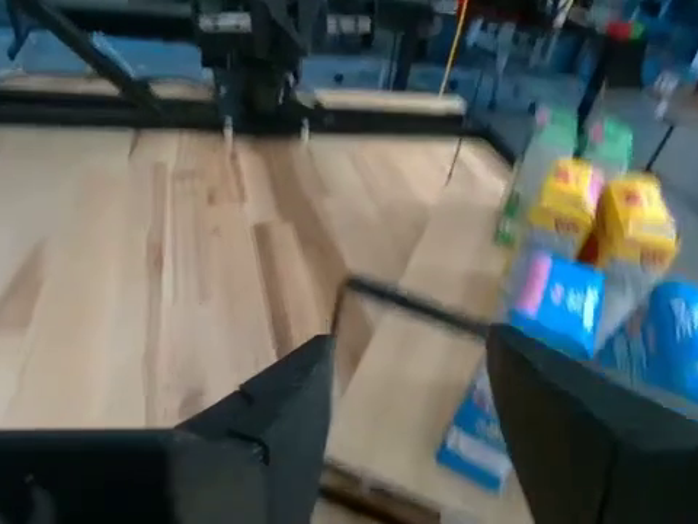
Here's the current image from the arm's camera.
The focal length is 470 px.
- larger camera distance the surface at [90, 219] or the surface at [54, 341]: the surface at [90, 219]
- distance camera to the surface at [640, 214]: 30 cm
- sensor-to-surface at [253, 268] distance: 47 cm
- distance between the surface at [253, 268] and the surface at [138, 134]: 31 cm
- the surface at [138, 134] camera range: 64 cm
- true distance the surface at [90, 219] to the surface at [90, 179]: 8 cm
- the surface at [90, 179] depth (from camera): 54 cm
